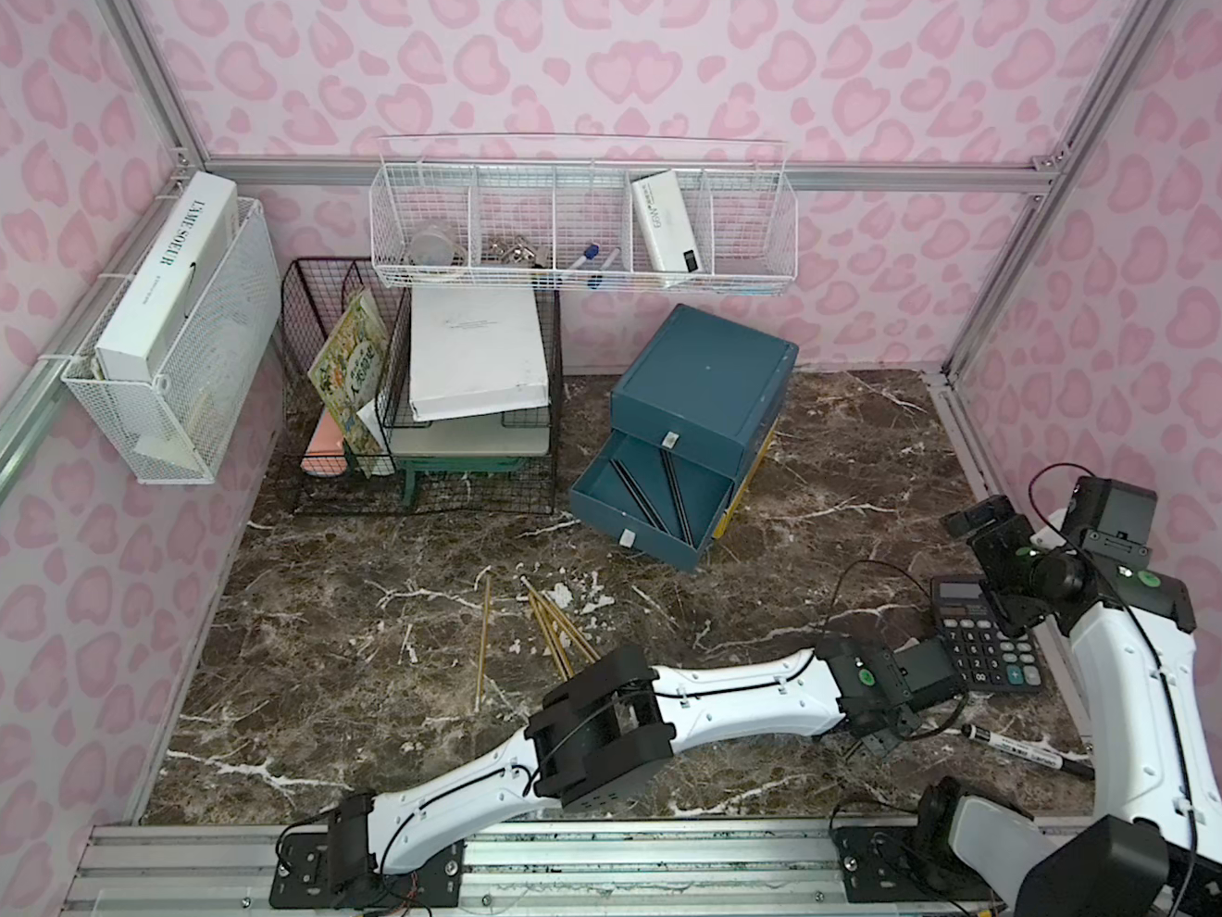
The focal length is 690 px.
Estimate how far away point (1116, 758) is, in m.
0.453
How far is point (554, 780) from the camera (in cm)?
56.8
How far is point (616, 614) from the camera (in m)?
0.944
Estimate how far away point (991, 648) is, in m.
0.887
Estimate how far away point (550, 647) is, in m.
0.911
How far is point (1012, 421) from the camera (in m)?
1.124
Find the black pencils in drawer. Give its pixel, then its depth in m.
(645, 508), 0.951 m
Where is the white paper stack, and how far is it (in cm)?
(472, 354), 90.4 cm
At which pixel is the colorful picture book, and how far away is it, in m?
(346, 373), 1.000 m
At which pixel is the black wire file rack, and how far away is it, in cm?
(397, 398), 94.9 cm
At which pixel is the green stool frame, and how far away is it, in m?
(409, 466), 0.977 m
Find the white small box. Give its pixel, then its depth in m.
(659, 196), 0.926 m
